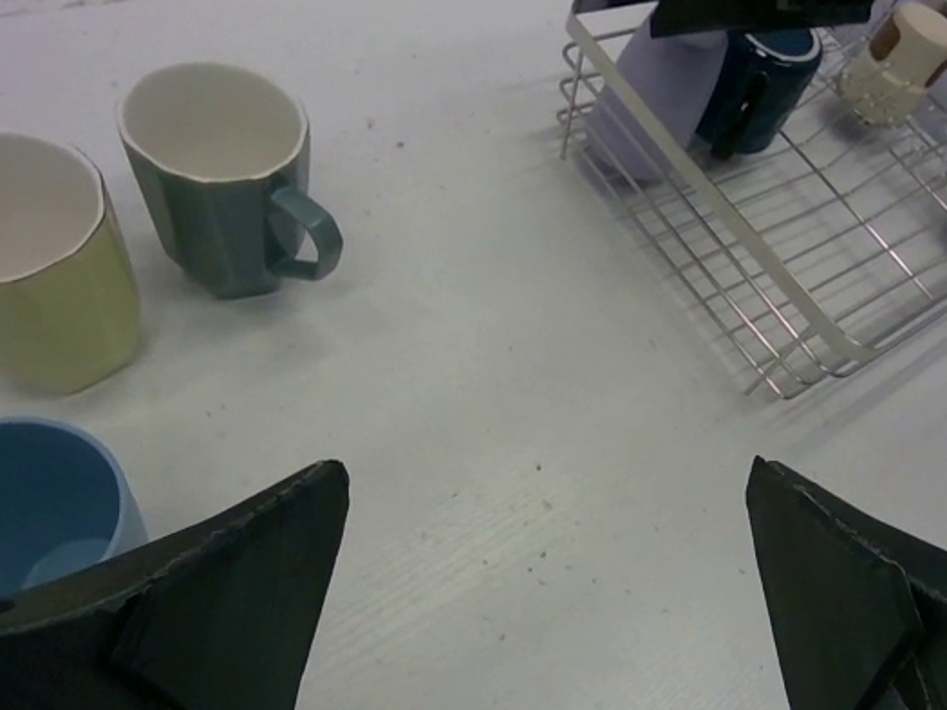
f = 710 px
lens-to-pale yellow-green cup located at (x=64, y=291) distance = 29 centimeters
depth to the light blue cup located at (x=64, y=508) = 30 centimeters
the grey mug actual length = 12 centimeters
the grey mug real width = 8 centimeters
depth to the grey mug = 34 centimeters
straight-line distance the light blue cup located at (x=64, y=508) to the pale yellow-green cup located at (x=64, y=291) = 9 centimeters
